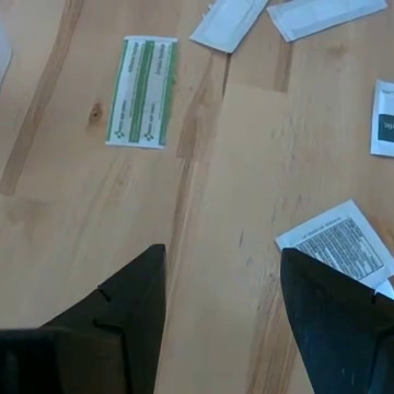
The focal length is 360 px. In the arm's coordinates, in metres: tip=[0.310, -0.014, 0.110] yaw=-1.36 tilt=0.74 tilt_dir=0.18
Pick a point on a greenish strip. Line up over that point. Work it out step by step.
Greenish strip: at (142, 75)
Spot straight below the gripper: (209, 300)
Gap right in the image ≈ -0.045 m
Gap up in the image ≈ 0.154 m
Image right, in the arm's axes = (cos(yaw), sin(yaw)) = (cos(-1.36), sin(-1.36)) = (0.209, -0.978)
Image up, in the arm's axes = (-sin(yaw), cos(yaw)) = (0.978, 0.209)
Move = gap right × image right + gap up × image up = -0.045 × (0.209, -0.978) + 0.154 × (0.978, 0.209) = (0.141, 0.076) m
Target = tip + move = (0.310, -0.014) + (0.141, 0.076) = (0.451, 0.062) m
Length of the move = √(0.141² + 0.076²) = 0.160 m
Lined up before moving (within 0.02 m)? 0.160 ≥ 0.02, so no
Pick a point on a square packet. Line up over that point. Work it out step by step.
Square packet: at (340, 241)
Spot straight below the gripper: (209, 300)
Gap right in the image ≈ 0.080 m
Gap up in the image ≈ 0.033 m
Image right, in the arm's axes = (cos(yaw), sin(yaw)) = (cos(-1.36), sin(-1.36)) = (0.209, -0.978)
Image up, in the arm's axes = (-sin(yaw), cos(yaw)) = (0.978, 0.209)
Move = gap right × image right + gap up × image up = 0.080 × (0.209, -0.978) + 0.033 × (0.978, 0.209) = (0.049, -0.071) m
Target = tip + move = (0.310, -0.014) + (0.049, -0.071) = (0.359, -0.085) m
Length of the move = √(0.049² + (-0.071)²) = 0.086 m
Lined up before moving (within 0.02 m)? 0.086 ≥ 0.02, so no
